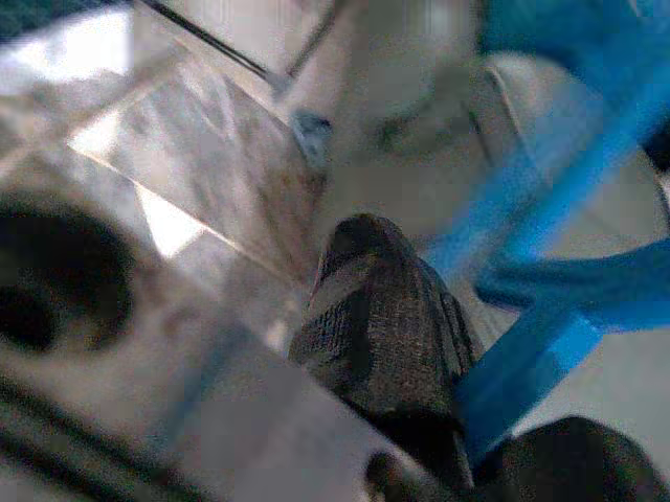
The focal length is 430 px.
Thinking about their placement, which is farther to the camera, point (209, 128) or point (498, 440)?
point (209, 128)

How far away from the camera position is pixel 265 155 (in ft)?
2.674

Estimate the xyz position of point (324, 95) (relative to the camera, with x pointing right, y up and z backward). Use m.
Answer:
(-0.022, 0.293, -0.827)

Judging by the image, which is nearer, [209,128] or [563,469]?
[563,469]

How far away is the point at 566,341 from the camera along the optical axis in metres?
0.062

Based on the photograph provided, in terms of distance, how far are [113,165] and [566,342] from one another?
2.435 ft

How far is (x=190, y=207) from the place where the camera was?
2.407 ft

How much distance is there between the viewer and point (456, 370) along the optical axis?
6.3 centimetres

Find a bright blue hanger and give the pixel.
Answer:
(545,266)

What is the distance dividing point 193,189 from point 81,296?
2.359 feet

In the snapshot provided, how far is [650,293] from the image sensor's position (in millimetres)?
63

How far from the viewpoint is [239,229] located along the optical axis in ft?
2.530

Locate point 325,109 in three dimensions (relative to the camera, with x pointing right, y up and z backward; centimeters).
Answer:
(-2.0, 26.8, -83.1)

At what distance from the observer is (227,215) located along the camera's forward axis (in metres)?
0.767

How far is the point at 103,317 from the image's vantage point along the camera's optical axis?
6.5 centimetres

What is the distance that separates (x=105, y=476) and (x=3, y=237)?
5.0cm

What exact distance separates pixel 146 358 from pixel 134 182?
0.706 metres
